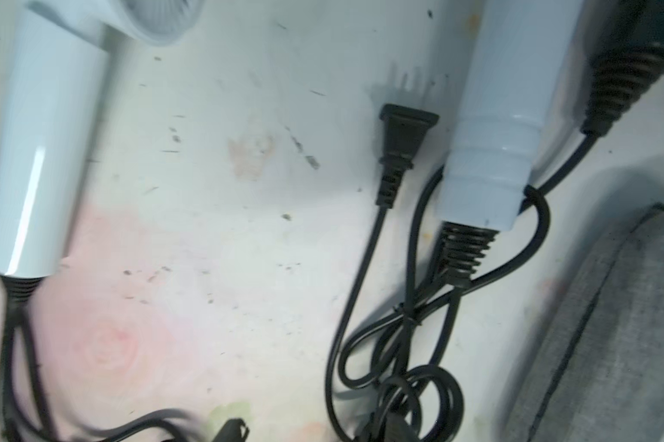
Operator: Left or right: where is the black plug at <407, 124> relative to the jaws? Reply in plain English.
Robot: Relative to my fingers, the black plug at <407, 124> is on my right.
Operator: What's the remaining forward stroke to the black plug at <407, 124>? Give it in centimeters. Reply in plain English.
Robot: Ignoring sideways offset, the black plug at <407, 124> is ahead of the fingertips along the tool axis by 9 cm.
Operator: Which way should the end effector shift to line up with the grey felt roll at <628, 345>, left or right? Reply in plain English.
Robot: The side of the gripper that the grey felt roll at <628, 345> is on is the right.
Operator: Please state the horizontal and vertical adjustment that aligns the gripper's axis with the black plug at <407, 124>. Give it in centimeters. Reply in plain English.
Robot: The alignment correction needed for the black plug at <407, 124> in the tool frame is 5 cm right and 8 cm up.
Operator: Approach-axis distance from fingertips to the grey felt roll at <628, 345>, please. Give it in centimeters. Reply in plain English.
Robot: The approach depth from the fingertips to the grey felt roll at <628, 345> is about 4 cm.
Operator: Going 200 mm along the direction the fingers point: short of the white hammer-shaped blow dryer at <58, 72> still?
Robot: no
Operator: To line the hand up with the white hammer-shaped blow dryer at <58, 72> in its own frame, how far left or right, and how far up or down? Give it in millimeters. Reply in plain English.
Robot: The alignment correction needed for the white hammer-shaped blow dryer at <58, 72> in gripper coordinates is 115 mm left and 102 mm up.
